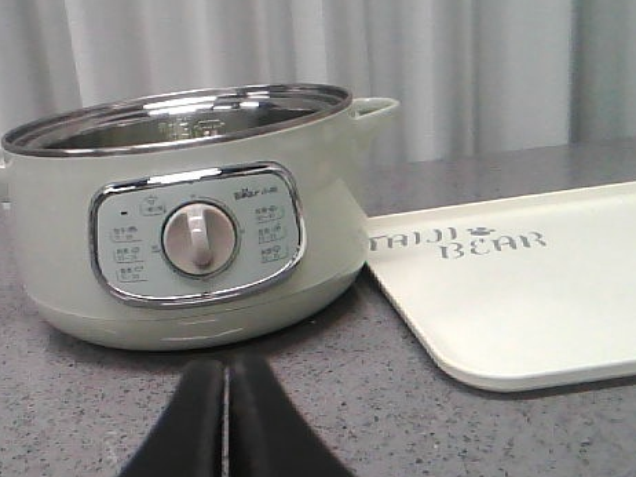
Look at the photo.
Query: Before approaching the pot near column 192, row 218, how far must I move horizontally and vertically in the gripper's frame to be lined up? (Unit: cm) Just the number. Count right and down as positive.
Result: -1.1, 5.0
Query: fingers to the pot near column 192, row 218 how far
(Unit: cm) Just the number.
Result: 23.5
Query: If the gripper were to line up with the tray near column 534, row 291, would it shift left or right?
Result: right
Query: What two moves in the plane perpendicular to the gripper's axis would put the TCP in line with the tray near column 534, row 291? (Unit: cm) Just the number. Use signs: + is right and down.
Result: 19.8, 11.8
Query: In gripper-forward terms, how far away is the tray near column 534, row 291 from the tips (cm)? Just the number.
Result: 27.7
